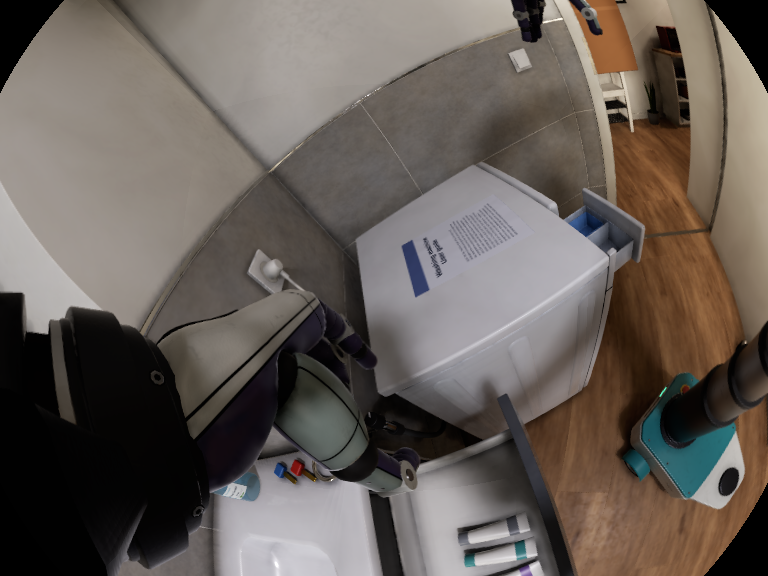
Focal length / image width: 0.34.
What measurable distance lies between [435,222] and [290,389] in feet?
2.234

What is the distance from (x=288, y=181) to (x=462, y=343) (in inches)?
29.39

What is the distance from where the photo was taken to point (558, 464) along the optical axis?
2.308ft

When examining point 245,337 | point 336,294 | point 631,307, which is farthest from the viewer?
point 631,307

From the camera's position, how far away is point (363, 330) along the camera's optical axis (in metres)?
0.769

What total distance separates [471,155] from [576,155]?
0.563m

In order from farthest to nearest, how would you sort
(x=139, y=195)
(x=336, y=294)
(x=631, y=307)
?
(x=631, y=307) > (x=336, y=294) > (x=139, y=195)

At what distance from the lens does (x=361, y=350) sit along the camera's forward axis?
177mm

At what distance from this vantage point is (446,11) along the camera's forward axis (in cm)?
47.5

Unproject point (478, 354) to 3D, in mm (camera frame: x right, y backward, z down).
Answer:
(168, -430, 118)

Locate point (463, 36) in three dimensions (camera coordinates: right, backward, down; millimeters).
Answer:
(262, -539, -829)

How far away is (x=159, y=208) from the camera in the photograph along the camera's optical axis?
30.1 cm

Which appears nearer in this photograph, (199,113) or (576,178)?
(199,113)

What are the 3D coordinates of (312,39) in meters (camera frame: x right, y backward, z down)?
(-0.217, -0.507, -0.753)

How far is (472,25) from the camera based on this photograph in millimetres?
508

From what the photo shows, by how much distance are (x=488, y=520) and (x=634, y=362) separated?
97.6 cm

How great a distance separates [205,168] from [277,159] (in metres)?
0.330

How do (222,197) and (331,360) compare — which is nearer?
(331,360)

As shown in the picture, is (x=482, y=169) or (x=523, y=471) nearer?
(x=523, y=471)

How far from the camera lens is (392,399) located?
2.225ft

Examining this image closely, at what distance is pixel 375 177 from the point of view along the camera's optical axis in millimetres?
837

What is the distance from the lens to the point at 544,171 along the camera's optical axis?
2.894 ft

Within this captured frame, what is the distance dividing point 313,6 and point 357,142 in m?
0.514
